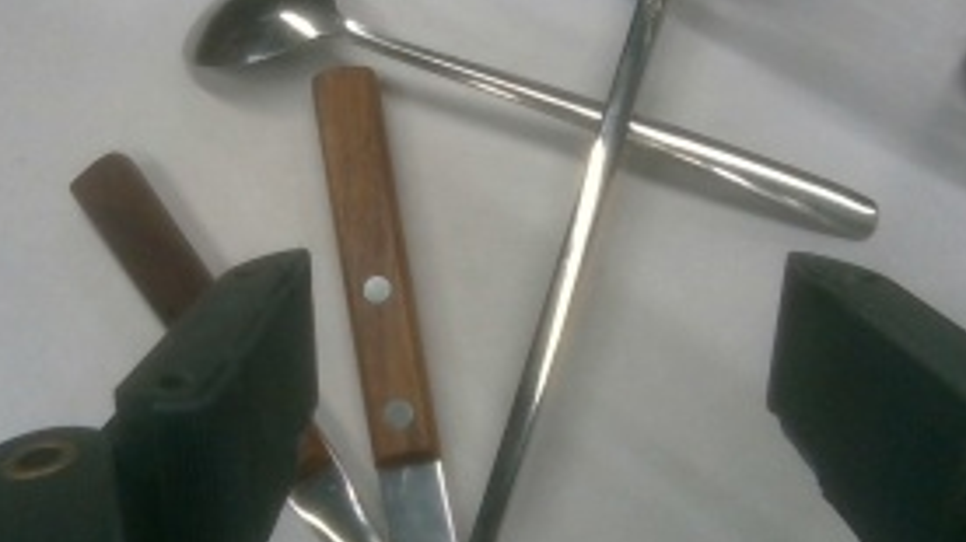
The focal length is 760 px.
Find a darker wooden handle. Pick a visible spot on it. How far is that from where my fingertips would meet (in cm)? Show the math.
Where the fingertips would meet: at (535, 293), depth ≈ 11.2 cm
Darker wooden handle: at (348, 106), depth ≈ 18.3 cm
Ahead = object depth − fingertip depth = 18.3 − 11.2 = 7.1 cm
Right of the fingertips ≈ -3.9 cm
Down from the fingertips ≈ -4.1 cm
Total distance = √(ahead² + right² + down²) = √(7.1² + (-3.9)² + (-4.1)²) = 9.1 cm
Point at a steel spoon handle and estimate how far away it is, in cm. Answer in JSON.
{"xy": [813, 197], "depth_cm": 16.7}
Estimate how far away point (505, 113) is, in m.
0.19
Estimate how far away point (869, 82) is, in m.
0.18
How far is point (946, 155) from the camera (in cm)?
16.8
